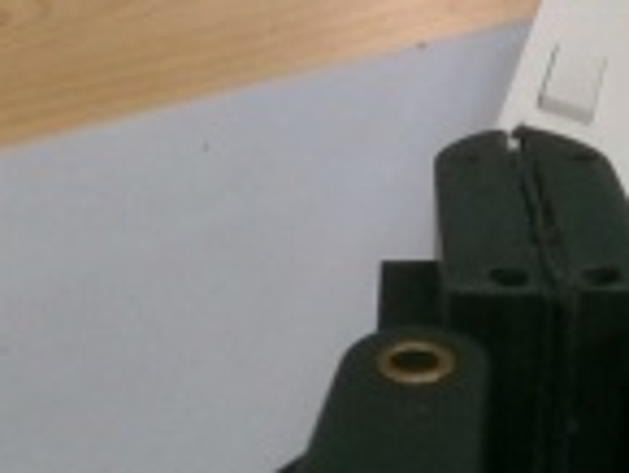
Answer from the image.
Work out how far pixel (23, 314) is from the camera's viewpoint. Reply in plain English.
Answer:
It's 214 millimeters away.
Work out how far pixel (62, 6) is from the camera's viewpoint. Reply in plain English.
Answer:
It's 315 millimeters away.
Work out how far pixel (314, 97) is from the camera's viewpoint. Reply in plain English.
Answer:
It's 263 millimeters away.
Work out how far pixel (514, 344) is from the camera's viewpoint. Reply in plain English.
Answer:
It's 79 millimeters away.
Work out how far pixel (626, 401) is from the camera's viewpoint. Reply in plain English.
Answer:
It's 77 millimeters away.
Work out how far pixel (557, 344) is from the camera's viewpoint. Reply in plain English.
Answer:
It's 78 millimeters away.
